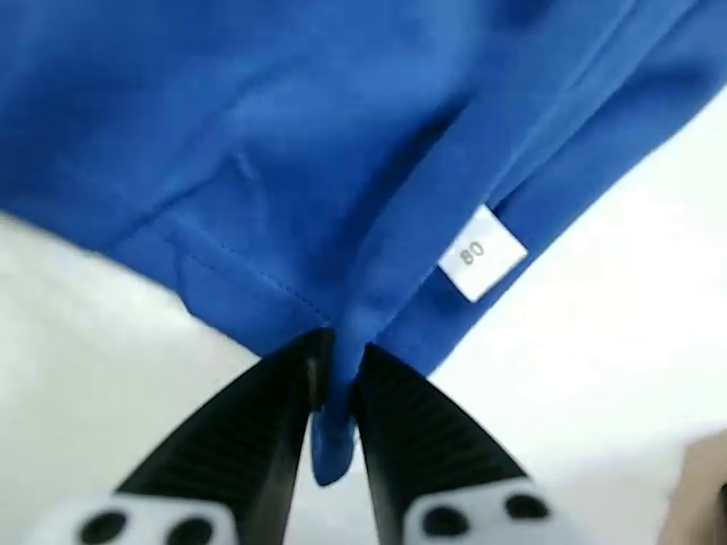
1. depth from camera for the spot at pixel (106, 275)
[A] 24.9 cm [B] 13.5 cm
B
2. Let me know the depth of the spot at pixel (499, 475).
[A] 8.4 cm [B] 4.1 cm [C] 1.0 cm [D] 2.0 cm
A
3. Estimate the distance between the camera and the spot at pixel (691, 210).
[A] 4.7 cm [B] 20.0 cm [C] 12.3 cm [D] 7.6 cm
C
4. Range to the spot at pixel (205, 468)?
[A] 12.4 cm [B] 8.6 cm
B
5. Farther one, the spot at pixel (27, 282) or the spot at pixel (610, 529)?
[A] the spot at pixel (27, 282) [B] the spot at pixel (610, 529)
B
6. Tell me the distance from the viewpoint to the spot at pixel (641, 513).
[A] 39.6 cm [B] 25.5 cm [C] 61.5 cm [D] 16.4 cm
D
